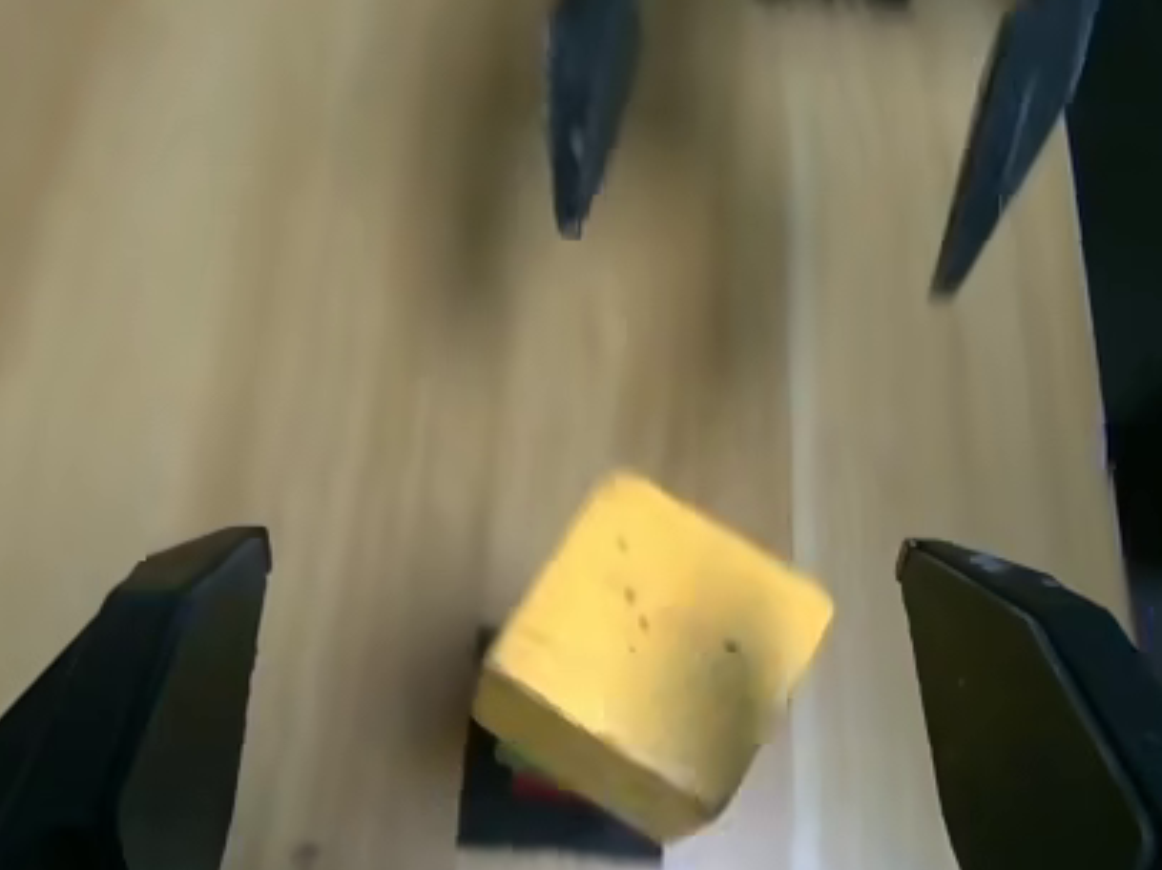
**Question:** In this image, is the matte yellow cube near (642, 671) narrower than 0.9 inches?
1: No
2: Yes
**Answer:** 1

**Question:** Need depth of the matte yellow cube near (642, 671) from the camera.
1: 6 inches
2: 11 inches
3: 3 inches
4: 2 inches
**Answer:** 1

